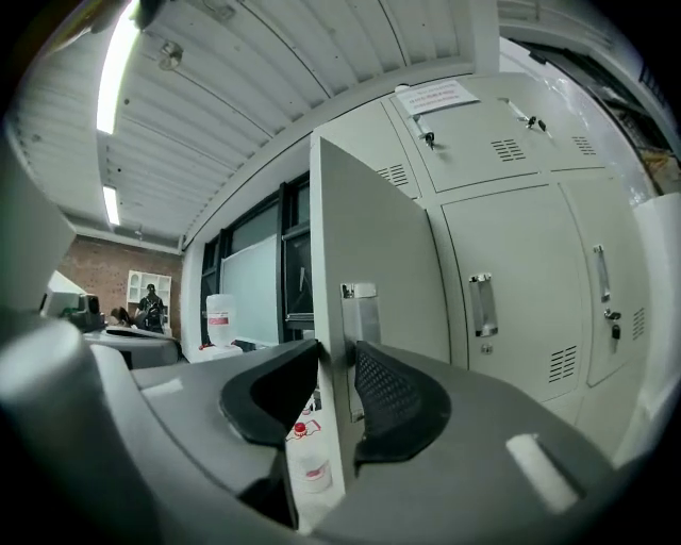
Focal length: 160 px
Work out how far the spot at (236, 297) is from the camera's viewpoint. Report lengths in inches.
Approx. 80.6 inches
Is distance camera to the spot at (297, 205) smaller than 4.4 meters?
Yes
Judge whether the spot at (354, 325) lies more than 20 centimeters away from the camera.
No
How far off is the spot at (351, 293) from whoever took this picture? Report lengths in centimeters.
Approx. 11.5 centimeters
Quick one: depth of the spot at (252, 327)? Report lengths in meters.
Approx. 1.794 meters
